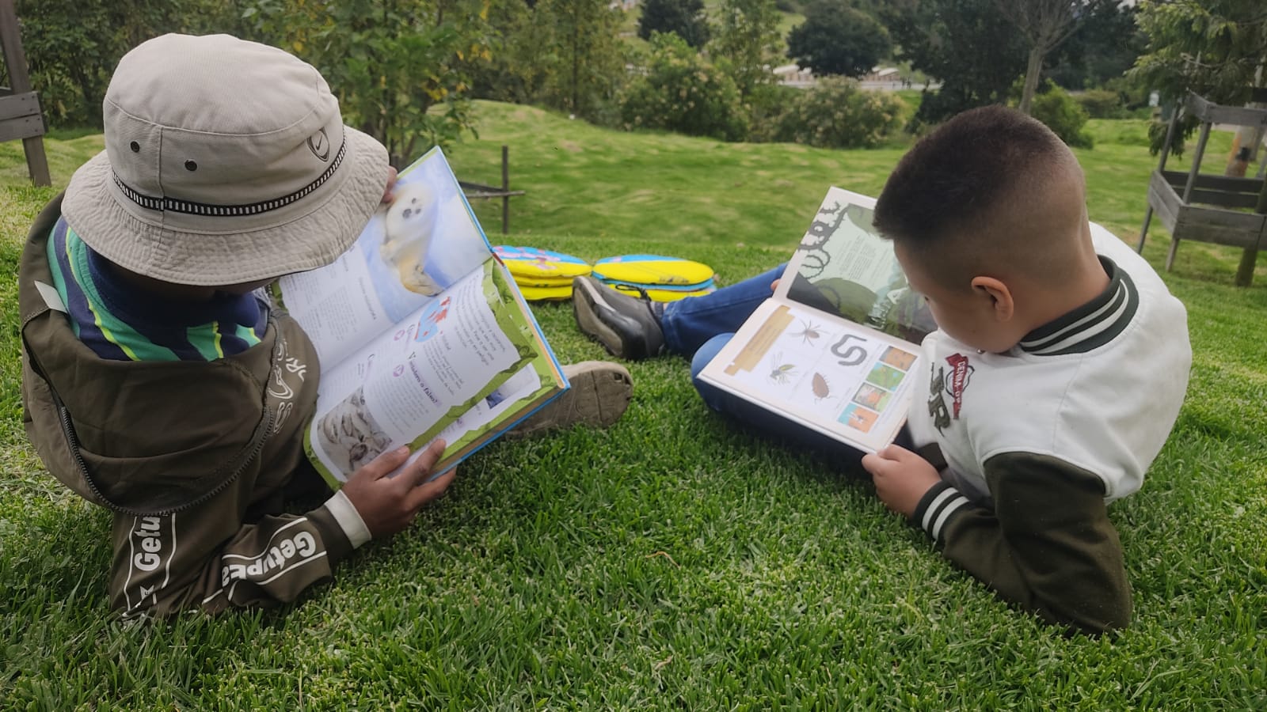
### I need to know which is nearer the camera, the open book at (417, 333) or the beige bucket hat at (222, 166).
Closer: the beige bucket hat

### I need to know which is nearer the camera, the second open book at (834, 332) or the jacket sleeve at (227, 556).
Closer: the jacket sleeve

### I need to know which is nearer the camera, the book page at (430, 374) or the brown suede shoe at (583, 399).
Closer: the book page

